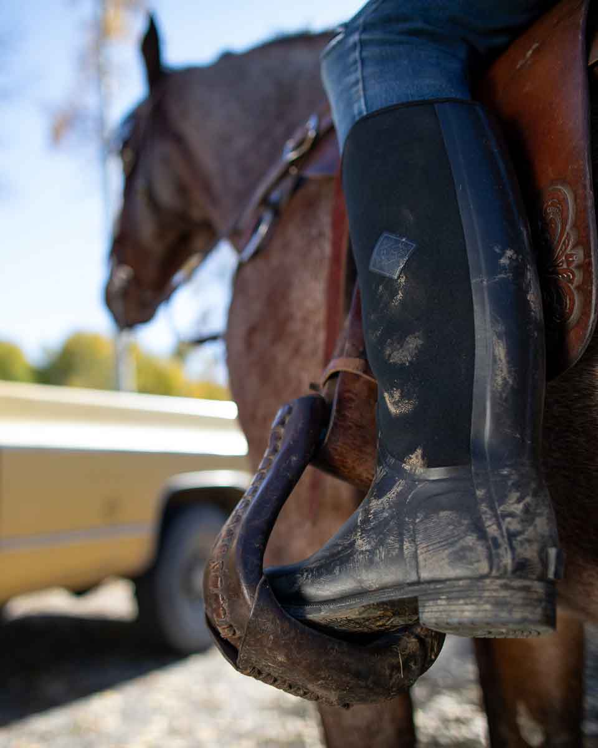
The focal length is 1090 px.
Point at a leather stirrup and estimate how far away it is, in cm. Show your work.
Location: (262, 613)
Opposite edges: (273, 422), (339, 704)
Size in pixels = √((339 - 273)² + (704 - 422)²) = 290 px
True size ≈ 20.7 cm
Distance from the camera = focal length × true size / size in pixels = 1090 × 20.7 / 290 = 77.8 cm
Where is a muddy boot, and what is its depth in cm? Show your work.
Location: (443, 391)
Opposite edges: (440, 631), (443, 103)
Size in pixels = √((443 - 440)² + (631 - 103)²) = 528 px
True size ≈ 35.7 cm
Distance from the camera = focal length × true size / size in pixels = 1090 × 35.7 / 528 = 73.7 cm
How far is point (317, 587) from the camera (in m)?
0.762
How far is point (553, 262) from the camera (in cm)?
75.5
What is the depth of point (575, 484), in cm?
79.6
